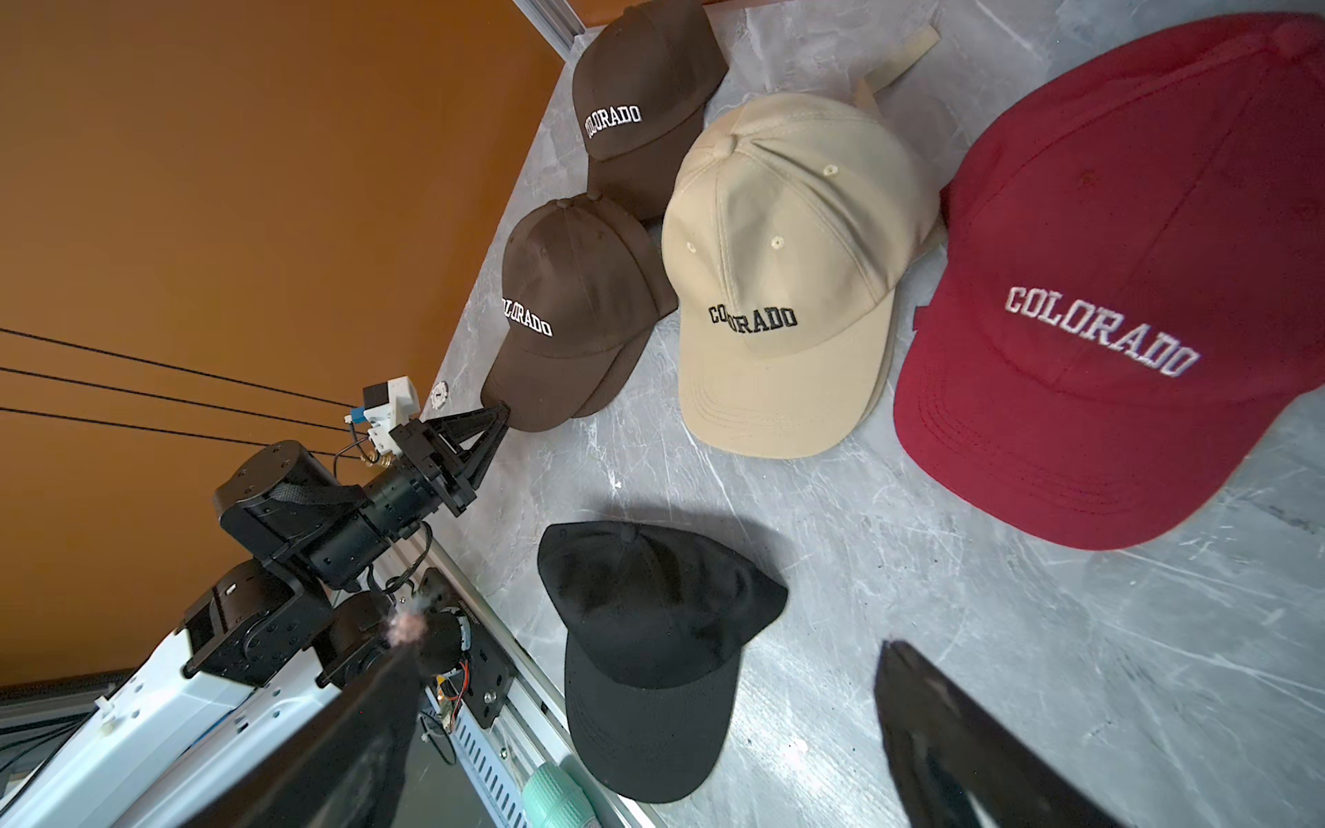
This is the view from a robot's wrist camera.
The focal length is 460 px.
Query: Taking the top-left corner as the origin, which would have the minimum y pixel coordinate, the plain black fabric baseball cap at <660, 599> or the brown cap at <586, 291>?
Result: the brown cap
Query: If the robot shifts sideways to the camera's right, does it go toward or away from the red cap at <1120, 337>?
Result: toward
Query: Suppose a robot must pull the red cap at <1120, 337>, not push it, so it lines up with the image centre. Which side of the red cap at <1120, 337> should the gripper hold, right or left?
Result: left
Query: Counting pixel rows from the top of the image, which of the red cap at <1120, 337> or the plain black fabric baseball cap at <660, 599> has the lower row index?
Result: the red cap
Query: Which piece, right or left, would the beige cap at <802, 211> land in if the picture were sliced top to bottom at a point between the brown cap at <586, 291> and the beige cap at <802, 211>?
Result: right
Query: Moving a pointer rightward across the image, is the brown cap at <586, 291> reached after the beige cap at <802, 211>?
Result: no
